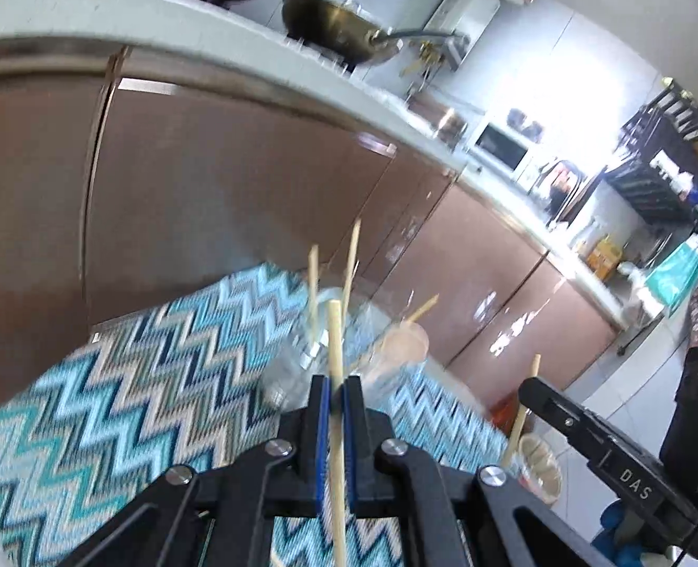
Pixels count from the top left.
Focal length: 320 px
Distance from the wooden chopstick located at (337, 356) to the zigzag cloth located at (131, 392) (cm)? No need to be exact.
My estimate is 26 centimeters.
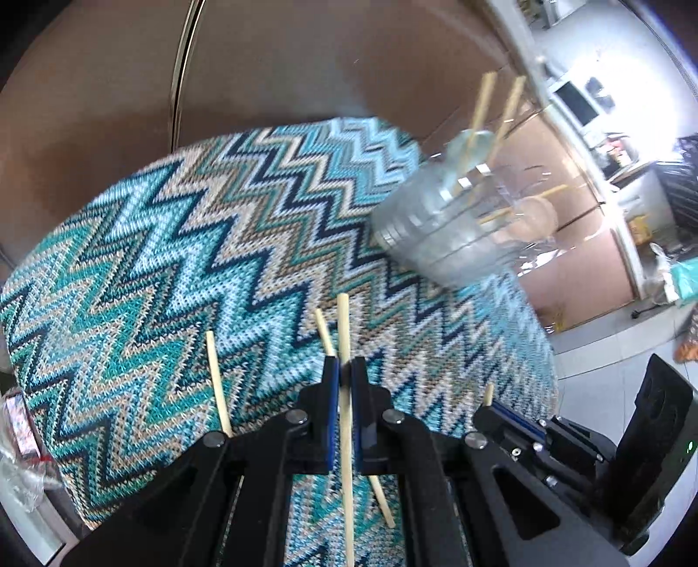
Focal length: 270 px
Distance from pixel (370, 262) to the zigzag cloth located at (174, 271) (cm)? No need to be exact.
My estimate is 17 centimeters.
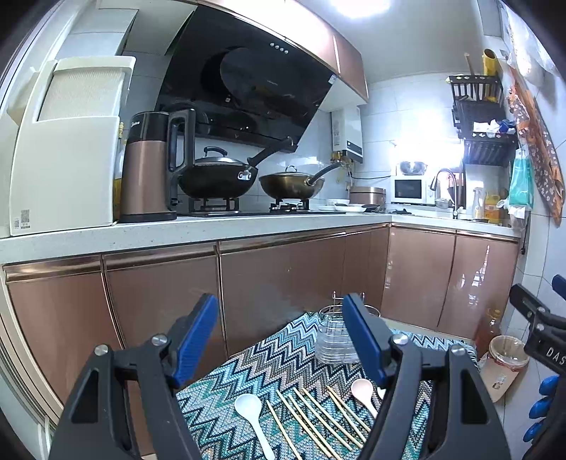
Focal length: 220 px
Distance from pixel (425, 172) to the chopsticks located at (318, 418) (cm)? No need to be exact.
My estimate is 185 centimeters.
